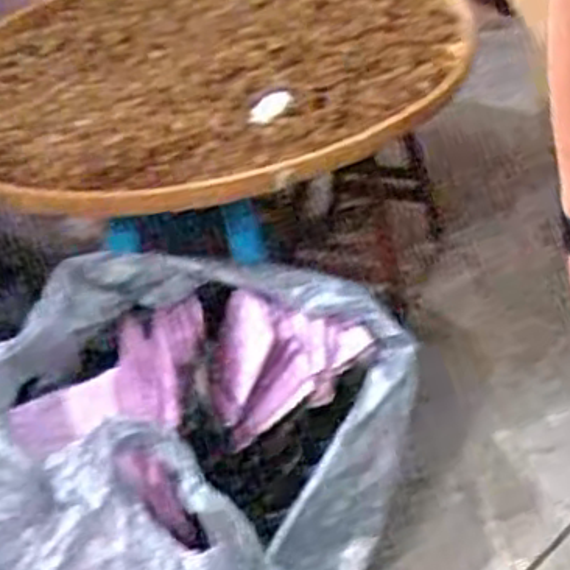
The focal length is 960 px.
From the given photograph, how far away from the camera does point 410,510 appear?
161.9 centimetres

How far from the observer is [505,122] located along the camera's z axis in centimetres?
245.3

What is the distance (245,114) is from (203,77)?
19.5cm

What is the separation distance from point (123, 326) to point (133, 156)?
0.32m

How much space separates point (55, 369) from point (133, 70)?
0.78 metres

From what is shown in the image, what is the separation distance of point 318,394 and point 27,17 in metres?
1.37

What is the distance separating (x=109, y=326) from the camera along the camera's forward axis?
5.313ft

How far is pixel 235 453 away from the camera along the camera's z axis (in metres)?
1.49

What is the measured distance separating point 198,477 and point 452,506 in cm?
48.9

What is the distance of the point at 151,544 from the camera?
1404 mm

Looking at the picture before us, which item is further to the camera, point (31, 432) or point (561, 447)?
point (561, 447)

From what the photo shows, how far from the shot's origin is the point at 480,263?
217.2 cm

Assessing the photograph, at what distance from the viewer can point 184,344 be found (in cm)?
154.2

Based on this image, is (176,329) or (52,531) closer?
(52,531)

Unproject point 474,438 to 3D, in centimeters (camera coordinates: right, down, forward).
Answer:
(34.5, 27.6, 174.6)

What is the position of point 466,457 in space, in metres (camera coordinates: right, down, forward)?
(0.321, 0.301, 1.700)

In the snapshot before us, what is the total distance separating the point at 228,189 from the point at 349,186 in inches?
23.02

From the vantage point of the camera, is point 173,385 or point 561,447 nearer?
point 173,385

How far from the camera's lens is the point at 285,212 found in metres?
2.07

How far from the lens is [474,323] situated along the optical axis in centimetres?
201.9

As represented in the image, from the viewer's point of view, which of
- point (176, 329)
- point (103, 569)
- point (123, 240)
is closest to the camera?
point (103, 569)

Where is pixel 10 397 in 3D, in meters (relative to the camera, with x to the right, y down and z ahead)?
(-0.424, 0.171, 1.559)

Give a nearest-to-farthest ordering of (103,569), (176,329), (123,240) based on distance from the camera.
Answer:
(103,569) < (176,329) < (123,240)
